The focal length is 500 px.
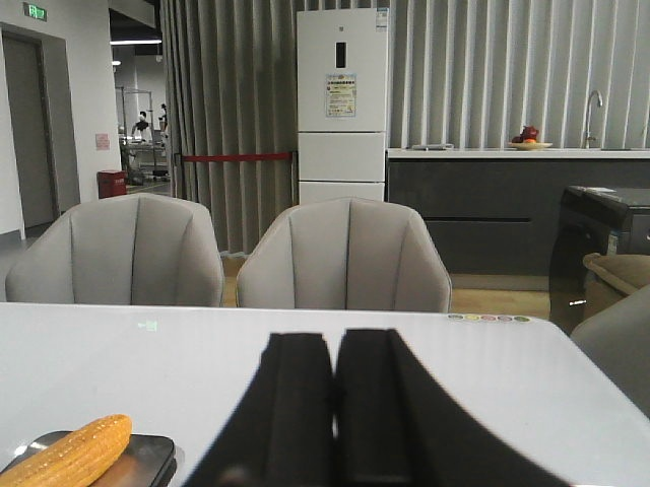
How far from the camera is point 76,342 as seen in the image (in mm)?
790

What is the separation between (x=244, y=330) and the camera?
834 millimetres

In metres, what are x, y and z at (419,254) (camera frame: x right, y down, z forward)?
(0.217, 0.050, 1.106)

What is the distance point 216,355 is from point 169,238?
0.551 metres

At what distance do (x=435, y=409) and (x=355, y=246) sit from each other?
1.134 metres

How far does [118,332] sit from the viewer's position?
82.6 cm

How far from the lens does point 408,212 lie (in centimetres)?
119.1

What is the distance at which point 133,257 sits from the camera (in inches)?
49.30

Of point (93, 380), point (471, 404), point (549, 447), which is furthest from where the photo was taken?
point (93, 380)

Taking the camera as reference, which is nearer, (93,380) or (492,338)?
(93,380)

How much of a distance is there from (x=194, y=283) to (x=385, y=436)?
3.695 feet

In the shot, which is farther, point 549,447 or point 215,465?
point 549,447

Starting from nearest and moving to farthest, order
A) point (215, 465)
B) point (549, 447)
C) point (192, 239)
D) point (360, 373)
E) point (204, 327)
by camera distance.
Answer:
1. point (215, 465)
2. point (360, 373)
3. point (549, 447)
4. point (204, 327)
5. point (192, 239)

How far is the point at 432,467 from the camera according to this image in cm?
6.1

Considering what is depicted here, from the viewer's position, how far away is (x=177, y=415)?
1.919 feet

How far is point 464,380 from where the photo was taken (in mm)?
661

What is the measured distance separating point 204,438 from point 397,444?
525mm

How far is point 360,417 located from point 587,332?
0.815 m

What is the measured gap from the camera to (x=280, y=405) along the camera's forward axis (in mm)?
78

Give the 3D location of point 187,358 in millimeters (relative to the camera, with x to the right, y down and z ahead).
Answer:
(-195, 184, 728)

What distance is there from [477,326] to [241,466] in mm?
829

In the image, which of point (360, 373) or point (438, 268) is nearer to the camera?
point (360, 373)

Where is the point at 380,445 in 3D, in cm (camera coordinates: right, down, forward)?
(0.8, 3.0, 7.1)
